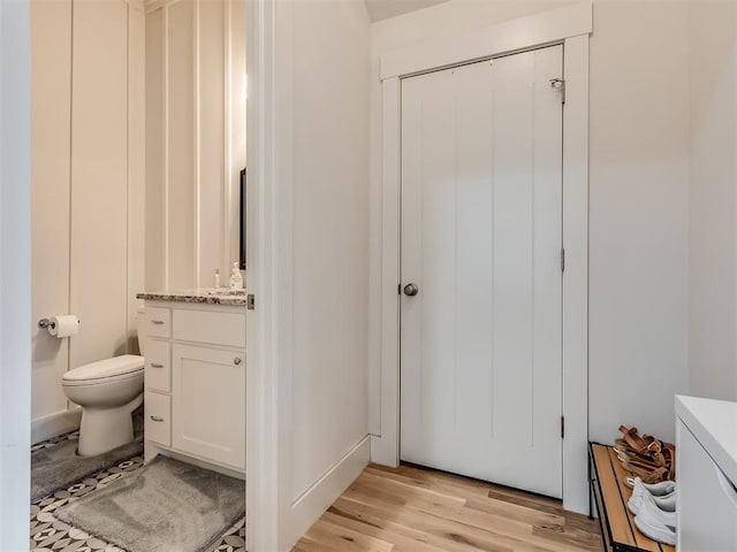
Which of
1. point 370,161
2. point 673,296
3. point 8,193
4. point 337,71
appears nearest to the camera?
point 8,193

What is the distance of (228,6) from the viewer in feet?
8.01

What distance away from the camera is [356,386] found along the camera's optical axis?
1.88m

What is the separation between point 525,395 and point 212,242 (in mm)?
2103

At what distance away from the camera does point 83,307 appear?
240 cm

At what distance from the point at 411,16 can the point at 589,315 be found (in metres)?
1.70

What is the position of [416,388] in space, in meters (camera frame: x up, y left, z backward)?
(-0.59, -0.25, -1.93)

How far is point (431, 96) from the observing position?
73.9 inches

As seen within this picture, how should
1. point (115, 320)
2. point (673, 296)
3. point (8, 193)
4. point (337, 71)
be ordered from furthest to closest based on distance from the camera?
1. point (115, 320)
2. point (337, 71)
3. point (673, 296)
4. point (8, 193)

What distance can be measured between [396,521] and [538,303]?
1106mm

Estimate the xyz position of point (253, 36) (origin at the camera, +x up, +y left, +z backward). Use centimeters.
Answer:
(82, 39, -126)

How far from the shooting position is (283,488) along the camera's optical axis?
1.32 meters

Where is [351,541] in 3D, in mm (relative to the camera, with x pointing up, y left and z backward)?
(-1007, 63, -1403)

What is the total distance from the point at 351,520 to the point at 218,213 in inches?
77.3

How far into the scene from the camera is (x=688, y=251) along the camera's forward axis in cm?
142

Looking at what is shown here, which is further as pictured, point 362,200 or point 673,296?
point 362,200

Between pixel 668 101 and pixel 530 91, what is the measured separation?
52cm

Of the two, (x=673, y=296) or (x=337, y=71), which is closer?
(x=673, y=296)

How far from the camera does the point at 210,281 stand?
8.21 ft

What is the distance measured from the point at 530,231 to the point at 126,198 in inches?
105

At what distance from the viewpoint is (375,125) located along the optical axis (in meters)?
2.00

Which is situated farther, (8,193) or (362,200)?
(362,200)

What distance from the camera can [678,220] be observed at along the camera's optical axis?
144 centimetres
